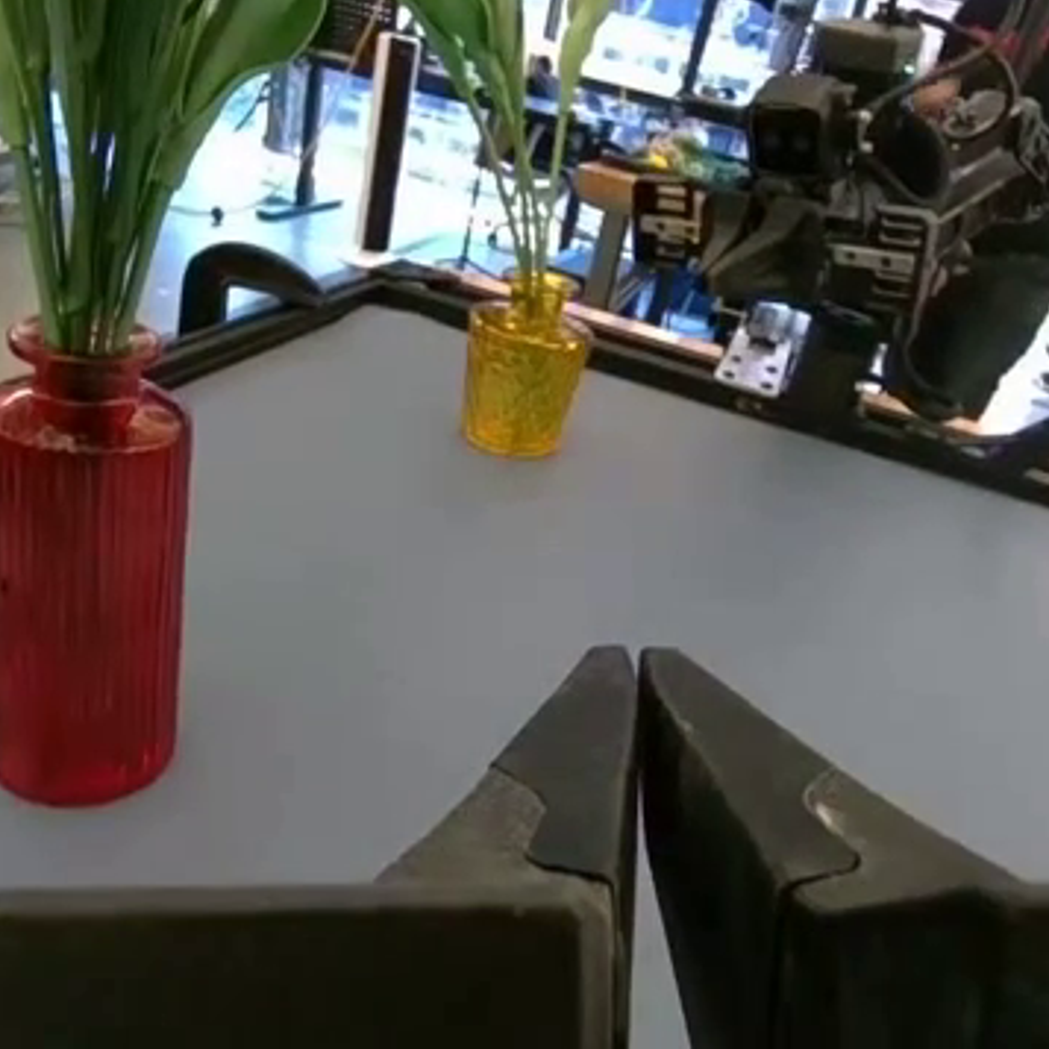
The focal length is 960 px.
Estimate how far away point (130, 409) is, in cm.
24.0
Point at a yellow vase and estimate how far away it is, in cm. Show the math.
Location: (527, 345)
Edge pixels: (519, 457), (535, 276)
Span in the image = sqrt((535 - 519)^2 + (457 - 276)^2) = 182 px
Physical span: about 10.4 cm
Distance from the camera = focal length * physical span / span in the image = 960 * 10.4 / 182 = 54.9 cm
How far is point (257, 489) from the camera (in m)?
0.464
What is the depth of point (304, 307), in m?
0.682
